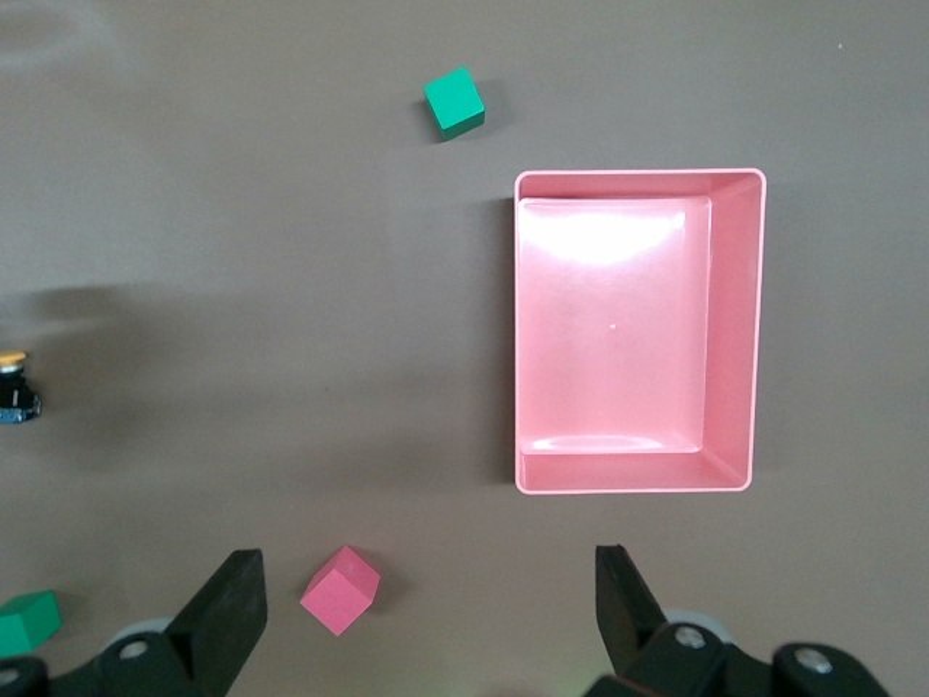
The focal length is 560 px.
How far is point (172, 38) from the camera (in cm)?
61.5
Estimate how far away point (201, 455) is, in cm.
67.8
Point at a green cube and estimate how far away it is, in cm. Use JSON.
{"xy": [453, 98], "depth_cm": 57.4}
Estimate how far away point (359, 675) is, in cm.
71.4
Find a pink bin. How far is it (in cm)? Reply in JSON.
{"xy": [640, 262], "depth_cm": 63.8}
